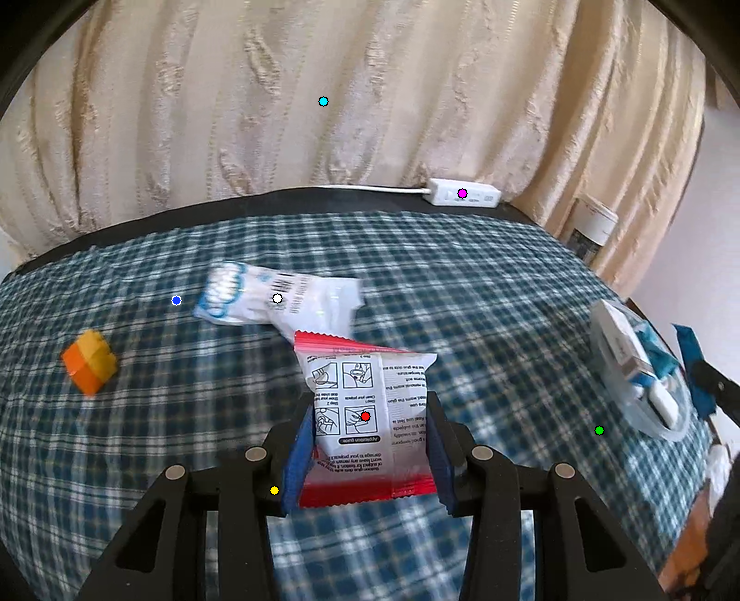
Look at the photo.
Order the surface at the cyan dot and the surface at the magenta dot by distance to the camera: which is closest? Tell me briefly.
The surface at the cyan dot, I think.

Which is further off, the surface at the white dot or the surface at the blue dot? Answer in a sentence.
The surface at the blue dot is further.

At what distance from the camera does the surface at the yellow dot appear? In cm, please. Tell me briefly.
Close to 6.3 cm.

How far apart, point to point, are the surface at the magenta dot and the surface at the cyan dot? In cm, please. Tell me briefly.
Somewhere around 30.8 cm.

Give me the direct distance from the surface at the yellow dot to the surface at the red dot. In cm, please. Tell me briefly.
Around 4.9 cm.

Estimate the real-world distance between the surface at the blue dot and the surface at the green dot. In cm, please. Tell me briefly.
Close to 42.3 cm.

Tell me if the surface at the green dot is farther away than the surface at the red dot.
Yes.

